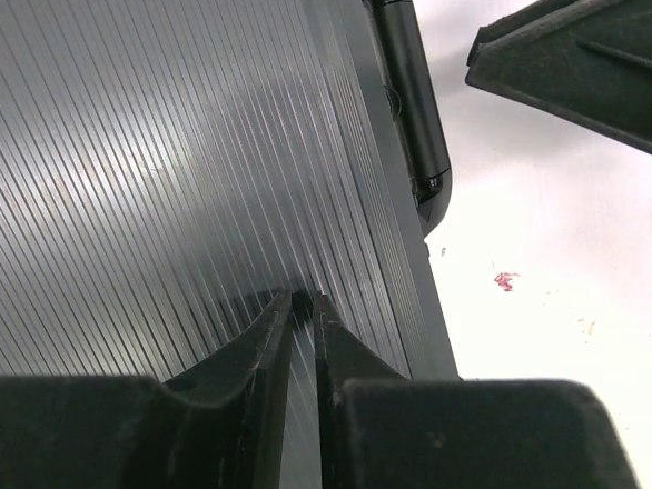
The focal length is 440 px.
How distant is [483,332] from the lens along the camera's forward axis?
287 mm

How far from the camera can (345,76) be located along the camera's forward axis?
142 millimetres

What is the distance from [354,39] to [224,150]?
55mm

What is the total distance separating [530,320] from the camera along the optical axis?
0.292 meters

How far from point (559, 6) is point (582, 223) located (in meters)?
0.169

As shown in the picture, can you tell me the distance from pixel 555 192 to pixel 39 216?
27.6cm

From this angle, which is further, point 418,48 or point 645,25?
point 418,48

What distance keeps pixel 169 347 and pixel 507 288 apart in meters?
0.219

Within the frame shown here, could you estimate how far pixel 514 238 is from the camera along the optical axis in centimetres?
27.7

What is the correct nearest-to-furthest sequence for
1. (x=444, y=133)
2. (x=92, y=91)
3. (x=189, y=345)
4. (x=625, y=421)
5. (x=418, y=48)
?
(x=92, y=91)
(x=189, y=345)
(x=418, y=48)
(x=444, y=133)
(x=625, y=421)

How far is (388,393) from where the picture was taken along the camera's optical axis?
3.3cm

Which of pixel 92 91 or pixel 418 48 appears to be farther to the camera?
pixel 418 48

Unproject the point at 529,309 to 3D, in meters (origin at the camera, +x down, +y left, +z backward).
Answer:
(0.043, -0.136, -0.290)

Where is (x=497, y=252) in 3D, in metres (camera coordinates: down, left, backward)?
(0.005, -0.109, -0.277)

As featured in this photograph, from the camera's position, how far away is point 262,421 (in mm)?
86

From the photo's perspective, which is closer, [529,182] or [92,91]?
[92,91]

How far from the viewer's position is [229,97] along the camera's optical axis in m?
0.137

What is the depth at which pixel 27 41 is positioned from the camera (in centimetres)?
12.4

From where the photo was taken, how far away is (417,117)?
22.4cm

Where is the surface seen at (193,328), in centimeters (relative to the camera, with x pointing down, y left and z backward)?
(2.9, 4.6, -14.9)

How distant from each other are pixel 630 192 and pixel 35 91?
32.8 cm

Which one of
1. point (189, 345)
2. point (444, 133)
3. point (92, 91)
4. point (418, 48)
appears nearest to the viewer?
point (92, 91)

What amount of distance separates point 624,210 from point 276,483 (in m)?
0.288
